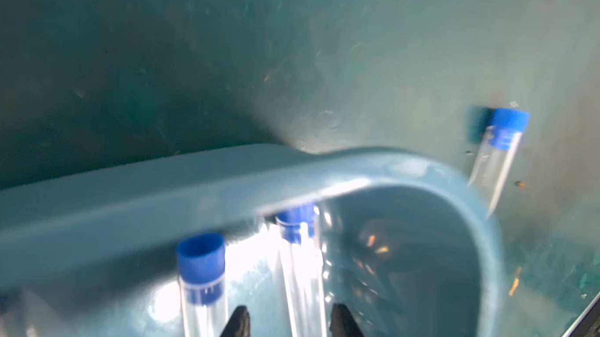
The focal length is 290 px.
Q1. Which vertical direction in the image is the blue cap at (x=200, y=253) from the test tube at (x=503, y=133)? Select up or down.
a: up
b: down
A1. b

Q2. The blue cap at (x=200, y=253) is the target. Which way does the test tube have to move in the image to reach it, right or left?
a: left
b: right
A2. a

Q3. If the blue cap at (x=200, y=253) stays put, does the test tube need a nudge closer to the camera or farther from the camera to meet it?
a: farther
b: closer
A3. b

